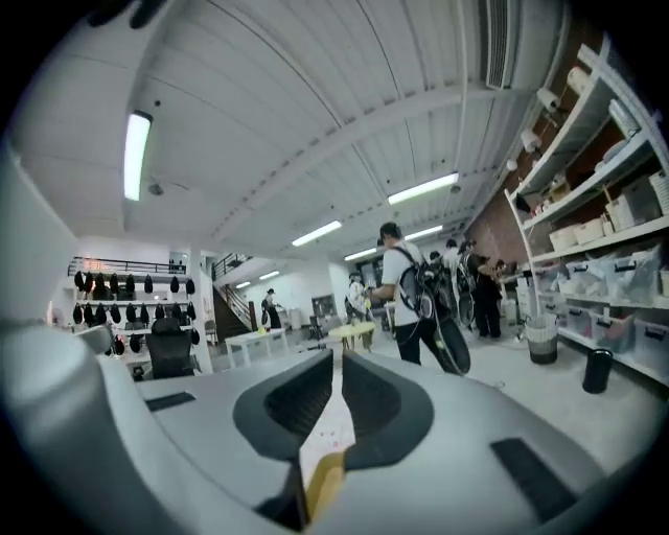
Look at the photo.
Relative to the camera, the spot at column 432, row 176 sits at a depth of 254 centimetres.
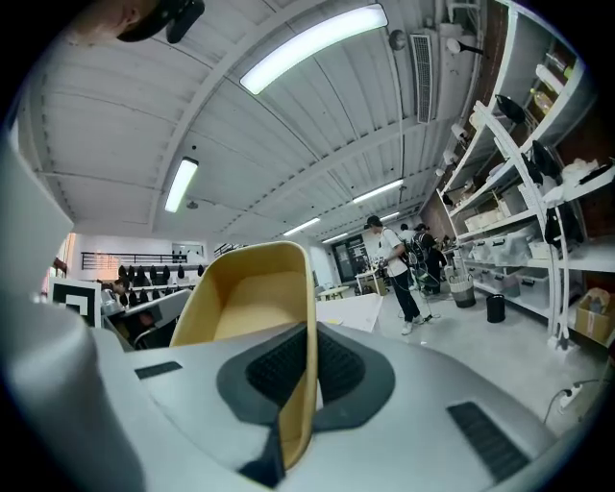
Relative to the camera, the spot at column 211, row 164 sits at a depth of 176 centimetres.
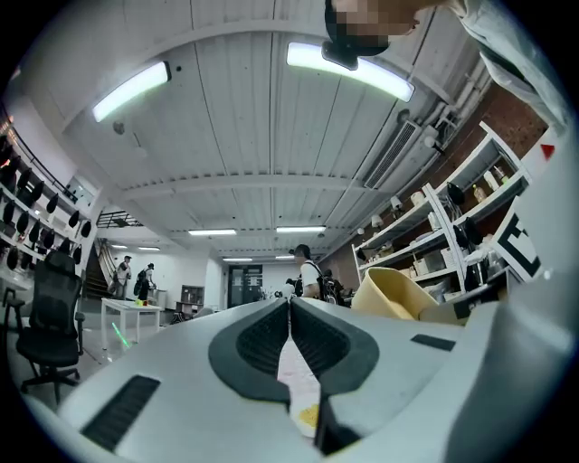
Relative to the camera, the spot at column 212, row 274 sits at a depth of 480 centimetres.
